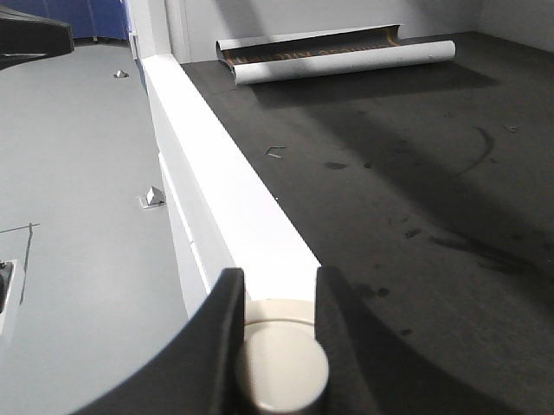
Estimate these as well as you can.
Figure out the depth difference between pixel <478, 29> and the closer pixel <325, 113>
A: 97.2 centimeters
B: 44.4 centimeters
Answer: B
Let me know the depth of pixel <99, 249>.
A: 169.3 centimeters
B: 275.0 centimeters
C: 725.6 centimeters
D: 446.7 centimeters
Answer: A
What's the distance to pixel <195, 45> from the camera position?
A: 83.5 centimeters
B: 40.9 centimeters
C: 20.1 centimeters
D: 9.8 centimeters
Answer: A
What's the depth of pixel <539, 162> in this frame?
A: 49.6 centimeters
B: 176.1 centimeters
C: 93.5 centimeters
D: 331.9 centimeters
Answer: A
